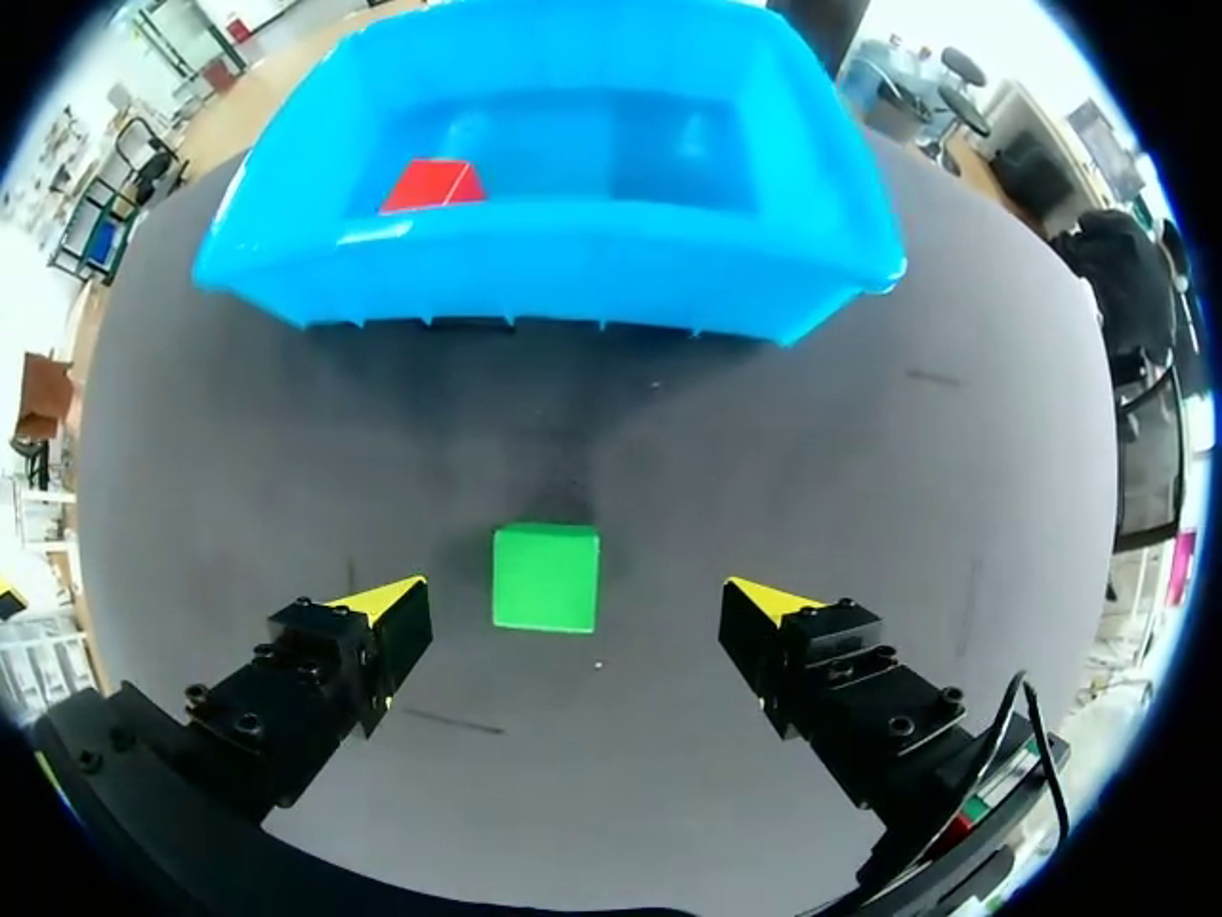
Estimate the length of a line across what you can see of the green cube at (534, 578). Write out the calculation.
Physical span ≈ 3.1 cm
Endpoints: (491, 578), (600, 578)
Apparent span = 600 − 491 = 109 px
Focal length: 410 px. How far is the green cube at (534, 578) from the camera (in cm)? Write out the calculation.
Depth = focal length × physical span ÷ apparent span = 410 × 3.1 ÷ 109 = 11.7 cm
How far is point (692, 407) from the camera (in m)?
0.143
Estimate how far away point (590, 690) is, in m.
0.132
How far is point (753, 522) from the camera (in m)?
0.137
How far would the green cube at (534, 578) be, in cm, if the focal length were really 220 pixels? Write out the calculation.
Depth = focal length × physical span ÷ apparent span = 220 × 3.1 ÷ 109 = 6.3 cm
